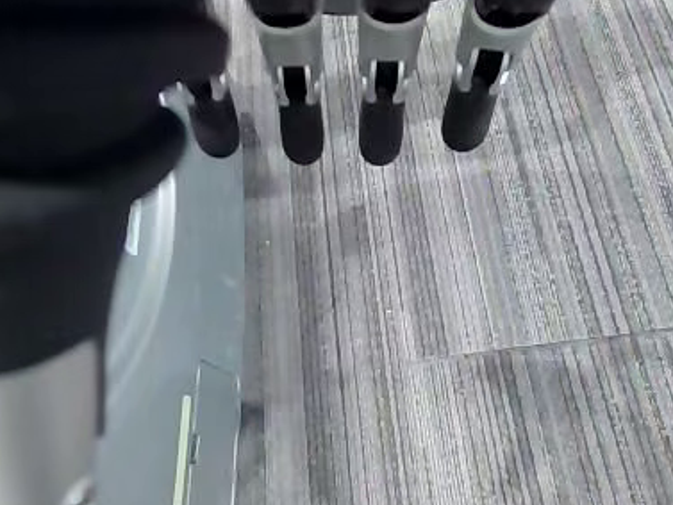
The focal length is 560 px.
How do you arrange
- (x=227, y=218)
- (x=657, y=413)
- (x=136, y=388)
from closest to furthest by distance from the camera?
(x=136, y=388) → (x=657, y=413) → (x=227, y=218)

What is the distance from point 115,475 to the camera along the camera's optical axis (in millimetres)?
341

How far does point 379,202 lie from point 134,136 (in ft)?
1.729

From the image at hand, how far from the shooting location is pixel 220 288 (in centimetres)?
52.5

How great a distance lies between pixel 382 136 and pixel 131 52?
0.128m

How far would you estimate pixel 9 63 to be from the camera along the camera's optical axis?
0.056 metres

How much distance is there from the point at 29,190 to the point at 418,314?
0.488 metres

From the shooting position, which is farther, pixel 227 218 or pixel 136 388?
pixel 227 218

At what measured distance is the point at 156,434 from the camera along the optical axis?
38.9 centimetres

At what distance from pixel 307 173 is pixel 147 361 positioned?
11.80 inches

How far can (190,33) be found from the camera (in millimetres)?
67

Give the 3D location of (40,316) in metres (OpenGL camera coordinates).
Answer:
(-0.037, -0.008, -0.072)

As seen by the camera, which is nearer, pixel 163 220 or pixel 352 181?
pixel 163 220

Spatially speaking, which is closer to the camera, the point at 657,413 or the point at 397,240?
the point at 657,413

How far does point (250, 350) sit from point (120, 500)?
22.1cm

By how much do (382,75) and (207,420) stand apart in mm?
374

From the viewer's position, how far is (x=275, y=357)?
544 mm

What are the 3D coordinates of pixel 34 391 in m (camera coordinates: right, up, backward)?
(-0.040, -0.019, -0.078)

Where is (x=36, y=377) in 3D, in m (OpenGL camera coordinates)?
(-0.040, -0.017, -0.077)

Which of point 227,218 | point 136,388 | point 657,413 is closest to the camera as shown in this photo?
point 136,388

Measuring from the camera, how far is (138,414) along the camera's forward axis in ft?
1.214

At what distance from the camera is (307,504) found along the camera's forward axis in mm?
489

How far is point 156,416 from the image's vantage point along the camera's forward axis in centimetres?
39.1
